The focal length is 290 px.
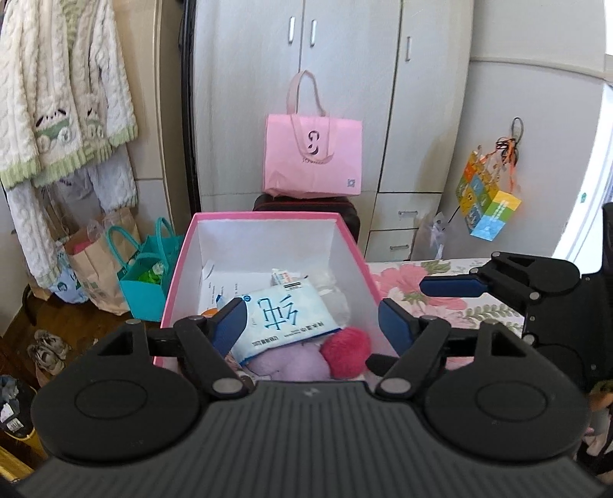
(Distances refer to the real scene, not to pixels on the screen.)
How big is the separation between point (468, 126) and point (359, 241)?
2.352 feet

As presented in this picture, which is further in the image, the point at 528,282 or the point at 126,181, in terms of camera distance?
the point at 126,181

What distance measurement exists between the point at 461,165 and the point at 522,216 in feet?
1.398

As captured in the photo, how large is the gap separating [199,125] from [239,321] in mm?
919

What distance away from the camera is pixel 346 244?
371 mm

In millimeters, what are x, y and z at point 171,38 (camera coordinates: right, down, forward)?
(-545, -783, 832)

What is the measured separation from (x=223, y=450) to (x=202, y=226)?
36.9 centimetres

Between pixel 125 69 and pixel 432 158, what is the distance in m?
1.296

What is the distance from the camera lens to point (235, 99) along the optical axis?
2.798ft

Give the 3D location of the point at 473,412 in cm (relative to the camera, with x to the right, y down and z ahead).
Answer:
(3.5, 3.8, 4.6)

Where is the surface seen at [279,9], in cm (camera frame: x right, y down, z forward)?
(-9.9, -73.6, 70.4)

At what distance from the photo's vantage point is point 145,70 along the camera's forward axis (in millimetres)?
796

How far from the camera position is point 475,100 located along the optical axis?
95.4cm

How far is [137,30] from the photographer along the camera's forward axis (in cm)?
69.6

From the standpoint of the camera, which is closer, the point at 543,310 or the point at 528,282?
the point at 543,310

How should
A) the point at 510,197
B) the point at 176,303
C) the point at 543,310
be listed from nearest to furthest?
the point at 543,310
the point at 176,303
the point at 510,197

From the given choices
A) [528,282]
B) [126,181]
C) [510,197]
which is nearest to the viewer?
[528,282]

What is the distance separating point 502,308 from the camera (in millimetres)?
413

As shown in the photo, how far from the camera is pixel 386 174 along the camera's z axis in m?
1.119

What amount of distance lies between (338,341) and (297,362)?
0.050m

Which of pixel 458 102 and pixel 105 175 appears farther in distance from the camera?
pixel 458 102

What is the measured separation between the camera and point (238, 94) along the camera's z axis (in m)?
0.846

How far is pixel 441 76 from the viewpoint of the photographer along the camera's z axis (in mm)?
919
